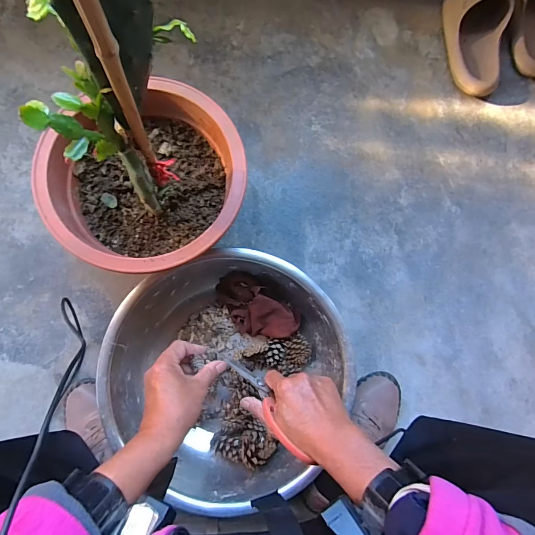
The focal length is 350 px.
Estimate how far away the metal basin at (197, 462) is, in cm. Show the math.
Edges: (225, 247), (224, 518)
Real size ≈ 45.4 cm
Apparent size = √((225 − 224)² + (518 − 247)²) = 271 px
Distance from the camera = focal length × real size / apparent size = 350 × 45.4 / 271 = 58.6 cm
